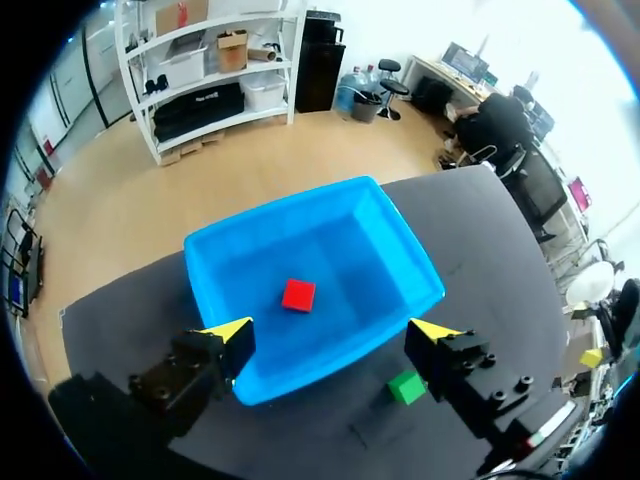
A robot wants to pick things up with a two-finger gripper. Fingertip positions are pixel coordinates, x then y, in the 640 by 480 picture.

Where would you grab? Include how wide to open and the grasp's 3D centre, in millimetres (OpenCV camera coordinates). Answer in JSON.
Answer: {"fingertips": [[276, 294], [320, 303]], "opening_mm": 51, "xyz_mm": [-35, 61, 229]}

